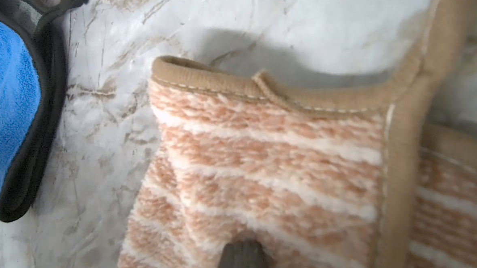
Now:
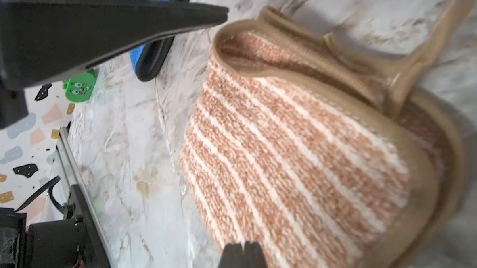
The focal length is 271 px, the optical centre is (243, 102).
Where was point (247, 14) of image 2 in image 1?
[108, 178]
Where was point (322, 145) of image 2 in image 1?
out of view
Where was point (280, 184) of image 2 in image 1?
out of view
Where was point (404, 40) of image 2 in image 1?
out of view
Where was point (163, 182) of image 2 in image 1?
out of view
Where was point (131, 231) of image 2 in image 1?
out of view
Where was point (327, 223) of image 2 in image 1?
out of view
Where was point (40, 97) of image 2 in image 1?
out of view
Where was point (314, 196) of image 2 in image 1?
out of view
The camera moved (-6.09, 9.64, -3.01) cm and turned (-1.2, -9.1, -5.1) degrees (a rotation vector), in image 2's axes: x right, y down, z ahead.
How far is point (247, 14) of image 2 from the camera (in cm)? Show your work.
Match in image 1: (108, 178)
Lens distortion: small, but non-square pixels can throw off triangulation
Estimated depth ≈ 20.5 cm
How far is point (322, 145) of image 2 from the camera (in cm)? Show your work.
Match in image 1: out of view, so can't triangulate
Estimated depth ≈ 13.9 cm
